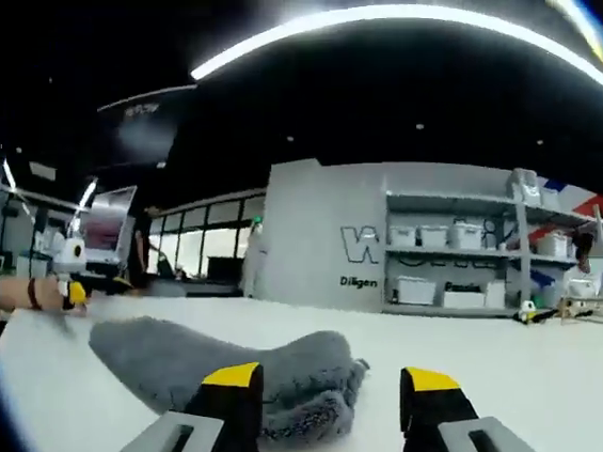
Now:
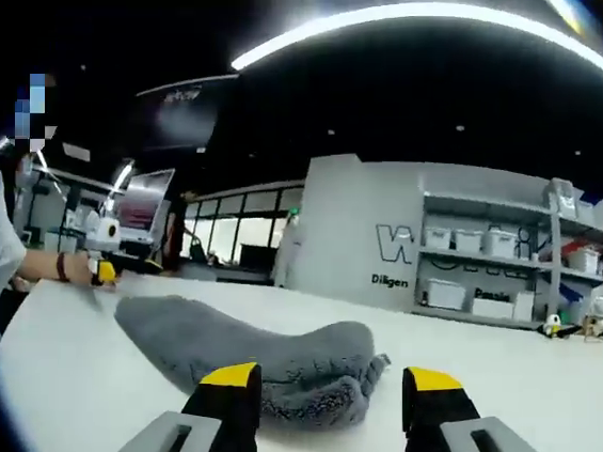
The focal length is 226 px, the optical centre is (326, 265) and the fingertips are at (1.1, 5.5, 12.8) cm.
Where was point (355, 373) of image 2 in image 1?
[337, 384]
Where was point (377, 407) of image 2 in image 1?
[362, 415]
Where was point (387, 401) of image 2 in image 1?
[371, 407]
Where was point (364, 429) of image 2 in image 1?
[352, 439]
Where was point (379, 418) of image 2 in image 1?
[366, 426]
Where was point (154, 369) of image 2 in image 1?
[134, 398]
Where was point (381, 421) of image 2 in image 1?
[368, 429]
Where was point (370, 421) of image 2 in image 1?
[358, 431]
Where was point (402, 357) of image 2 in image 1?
[381, 360]
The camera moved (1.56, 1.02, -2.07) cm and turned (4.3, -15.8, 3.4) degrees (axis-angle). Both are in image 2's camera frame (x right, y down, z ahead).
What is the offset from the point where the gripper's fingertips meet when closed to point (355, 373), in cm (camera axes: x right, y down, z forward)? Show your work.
Match in image 1: (337, 384)
Lens distortion: too large to triangulate
Depth ≈ 16.6 cm
Right of the camera ≈ 2.4 cm
Down from the camera ≈ 8.6 cm
Offset = (right, down, depth) − fingertips = (2.4, 8.6, 16.6) − (1.1, 5.5, 12.8) = (1.3, 3.1, 3.8) cm
Between the fingers? no
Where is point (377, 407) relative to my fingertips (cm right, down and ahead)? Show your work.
Match in image 1: (362, 415)
Lens distortion: too large to triangulate
Depth ≈ 17.7 cm
Right of the camera ≈ 4.8 cm
Down from the camera ≈ 13.2 cm
Offset = (right, down, depth) − fingertips = (4.8, 13.2, 17.7) − (1.1, 5.5, 12.8) = (3.7, 7.7, 4.9) cm
Between the fingers? no
